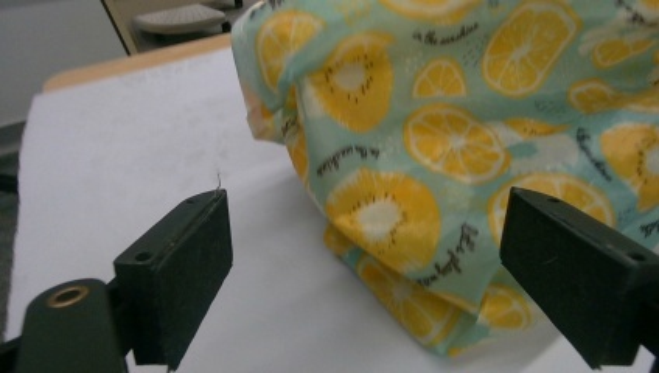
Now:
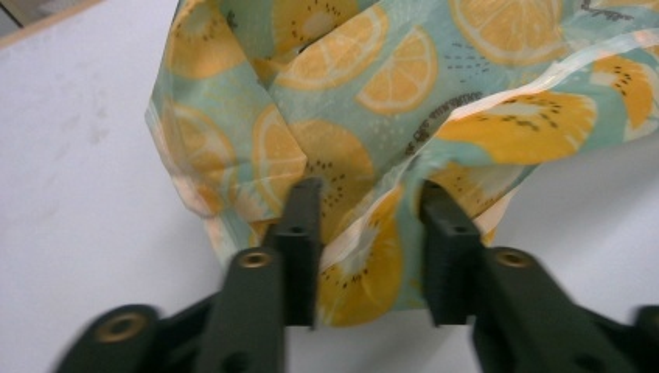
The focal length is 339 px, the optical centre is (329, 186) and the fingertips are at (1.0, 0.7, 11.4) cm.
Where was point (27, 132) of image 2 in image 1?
[155, 156]
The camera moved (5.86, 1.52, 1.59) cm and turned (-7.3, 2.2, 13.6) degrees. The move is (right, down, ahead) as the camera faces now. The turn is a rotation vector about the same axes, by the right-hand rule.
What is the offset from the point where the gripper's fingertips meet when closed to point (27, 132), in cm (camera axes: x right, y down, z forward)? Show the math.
Match in image 1: (155, 156)
Lens distortion: small
Without the rotation = (155, 156) rotated by (7.3, -2.2, -13.6) degrees = (129, 156)
Disparity in x = 129 − 27 = 102 px
Pixels from centre = 129 − 329 = -200 px
Depth = (focal length × move right − pixels from centre × move ahead) ÷ disparity = (339 × 5.86 − (-200) × 1.59) ÷ 102 = (1986.54 − (-318)) ÷ 102 = 2304.54 ÷ 102 = 22.6 cm
Right of the camera ≈ -20.4 cm
Down from the camera ≈ -3.6 cm
Offset = (right, down, depth) − fingertips = (-20.4, -3.6, 22.6) − (1.0, 0.7, 11.4) = (-21.4, -4.3, 11.2) cm
Between the fingers? no
